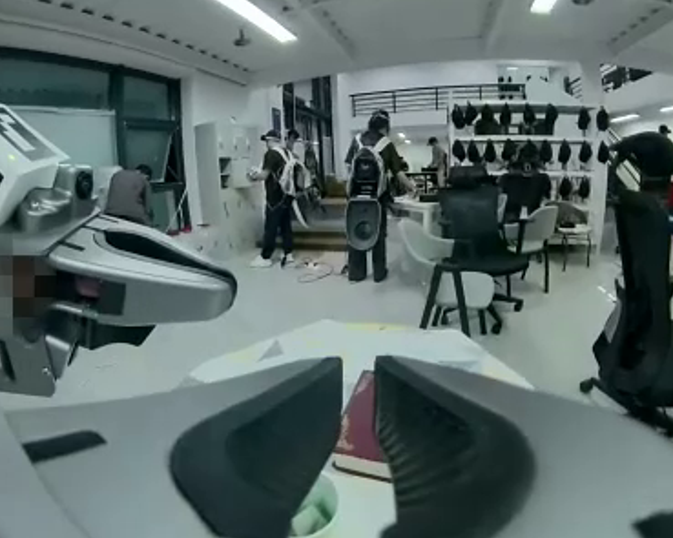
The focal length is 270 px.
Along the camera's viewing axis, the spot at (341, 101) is 425 centimeters out.
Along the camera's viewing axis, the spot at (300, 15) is 219 centimeters out.
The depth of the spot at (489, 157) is 268 centimeters.
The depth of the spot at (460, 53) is 271 centimeters.
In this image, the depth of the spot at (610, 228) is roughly 292 centimeters.
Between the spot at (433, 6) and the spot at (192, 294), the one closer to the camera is the spot at (192, 294).
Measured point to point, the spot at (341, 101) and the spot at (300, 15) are 214 centimeters apart.
